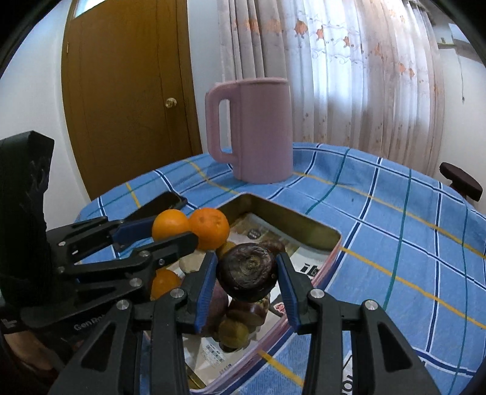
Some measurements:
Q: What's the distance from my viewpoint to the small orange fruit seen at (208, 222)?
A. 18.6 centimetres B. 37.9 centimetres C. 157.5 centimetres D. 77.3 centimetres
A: A
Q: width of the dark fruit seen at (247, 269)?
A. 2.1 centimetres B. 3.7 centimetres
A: B
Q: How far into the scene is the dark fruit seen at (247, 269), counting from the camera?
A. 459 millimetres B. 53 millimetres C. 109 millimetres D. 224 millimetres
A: C
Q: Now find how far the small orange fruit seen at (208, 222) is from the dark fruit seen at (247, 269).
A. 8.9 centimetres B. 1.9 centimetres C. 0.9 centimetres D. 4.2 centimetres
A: A
